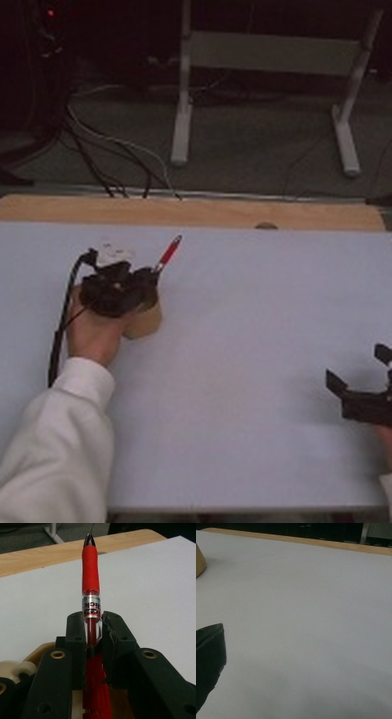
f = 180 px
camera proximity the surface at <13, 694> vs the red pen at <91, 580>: the surface at <13, 694>
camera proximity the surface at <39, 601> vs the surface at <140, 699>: the surface at <140, 699>
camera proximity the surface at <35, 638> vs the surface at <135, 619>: the surface at <35, 638>
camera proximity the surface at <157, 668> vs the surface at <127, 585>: the surface at <157, 668>
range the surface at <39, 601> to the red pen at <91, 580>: 6.0 inches
